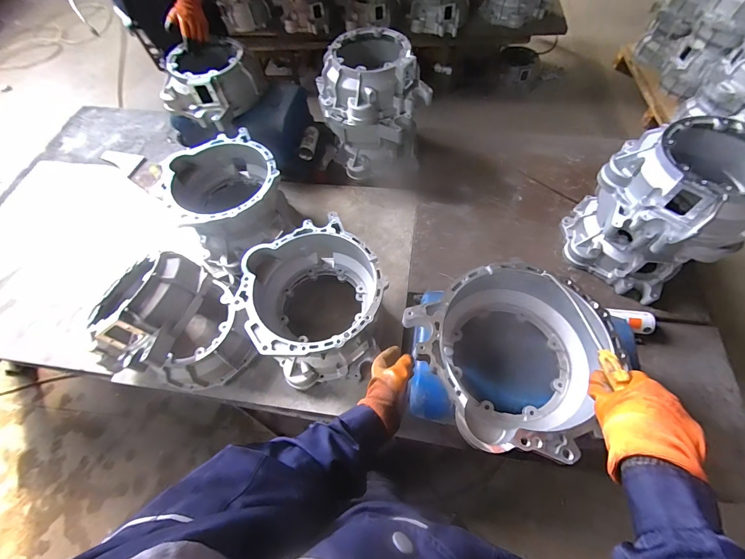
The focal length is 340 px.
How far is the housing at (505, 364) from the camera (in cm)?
63.6
